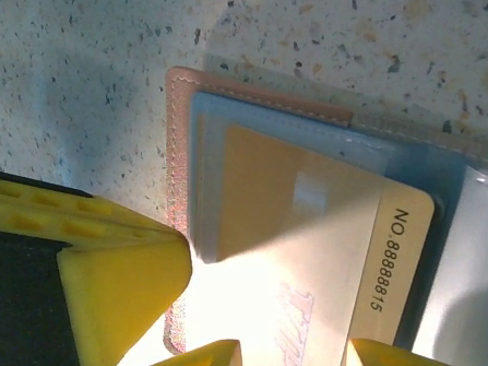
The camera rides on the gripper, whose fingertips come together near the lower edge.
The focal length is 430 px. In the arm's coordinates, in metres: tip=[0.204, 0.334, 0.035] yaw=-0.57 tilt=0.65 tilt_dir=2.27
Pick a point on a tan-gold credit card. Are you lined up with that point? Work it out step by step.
Tan-gold credit card: pixel (308, 263)
Where the gripper would land if it went straight down: (334, 325)
Gap right in the picture ≈ -0.008 m
Gap up in the picture ≈ 0.014 m
Picture right, in the arm's axes = (cos(yaw), sin(yaw)) = (cos(-0.57), sin(-0.57)) = (0.842, -0.540)
Picture up, in the arm's axes = (-sin(yaw), cos(yaw)) = (0.540, 0.842)
Move = gap right · picture right + gap up · picture up = -0.008 · (0.842, -0.540) + 0.014 · (0.540, 0.842) = (0.001, 0.016) m
Target = tip + move = (0.204, 0.334) + (0.001, 0.016) = (0.205, 0.350) m
Distance to move = √(0.001² + 0.016²) = 0.016 m
Lined up (within 0.02 m)? 0.016 < 0.02, so yes
